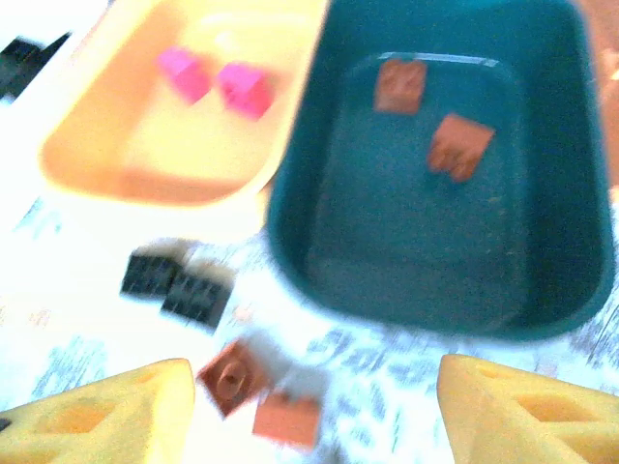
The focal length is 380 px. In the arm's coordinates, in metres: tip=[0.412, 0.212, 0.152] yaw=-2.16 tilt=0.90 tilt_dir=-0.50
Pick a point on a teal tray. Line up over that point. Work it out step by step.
Teal tray: at (291, 203)
Going straight down, the gripper lands at: (342, 399)
Offset right in the image: about -0.021 m
Offset up in the image: about 0.099 m
Image right, in the arm's axes = (cos(yaw), sin(yaw)) = (cos(-2.16), sin(-2.16)) = (-0.556, -0.831)
Image up, in the arm's axes = (-sin(yaw), cos(yaw)) = (0.831, -0.556)
Move = offset right * image right + offset up * image up = -0.021 * (-0.556, -0.831) + 0.099 * (0.831, -0.556) = (0.094, -0.038) m
New position = tip + move = (0.412, 0.212) + (0.094, -0.038) = (0.506, 0.174) m
Length of the move = sqrt(0.094^2 + (-0.038)^2) = 0.101 m
Lined up before the move (within 0.02 m)? 0.101 >= 0.02, so no
